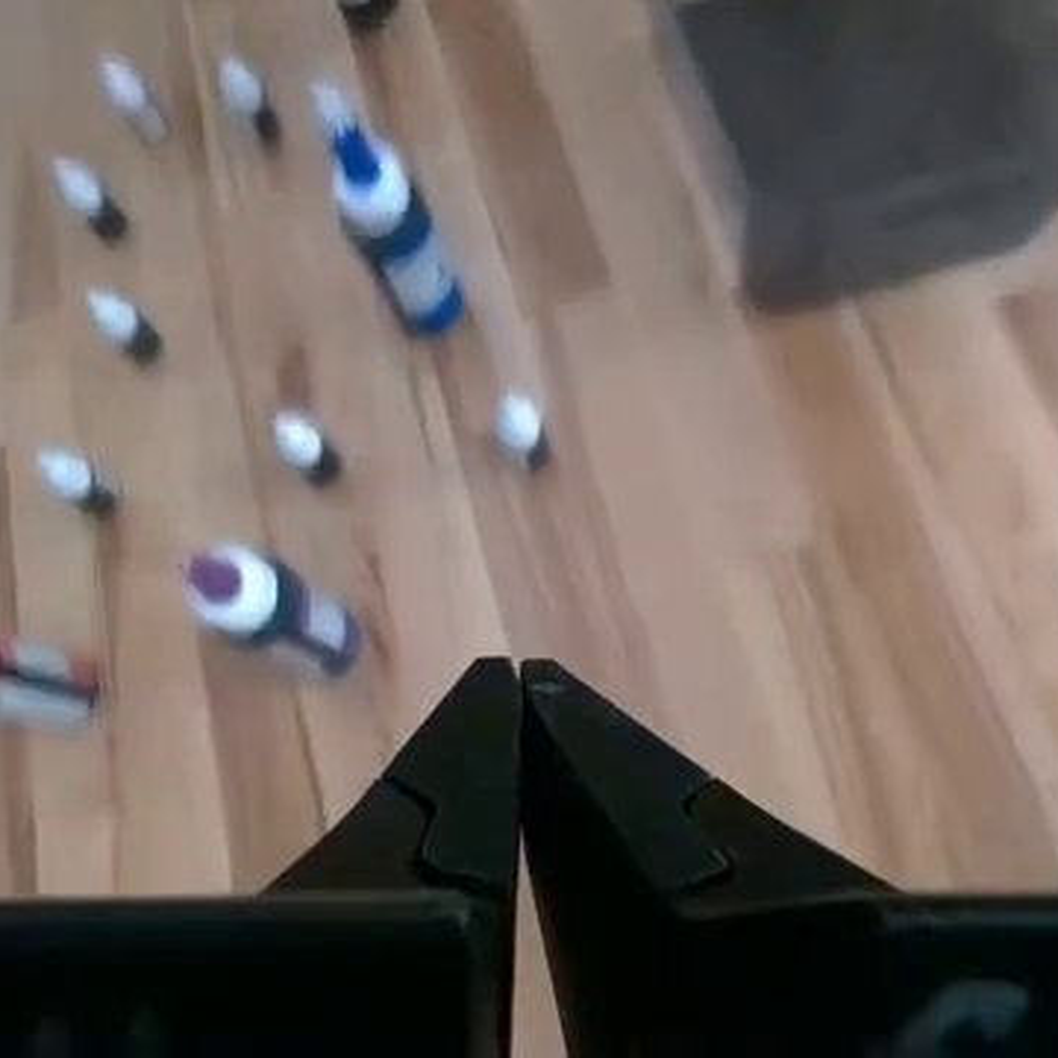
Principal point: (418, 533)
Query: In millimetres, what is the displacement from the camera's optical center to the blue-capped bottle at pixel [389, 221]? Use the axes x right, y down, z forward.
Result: [-16, -116, 356]
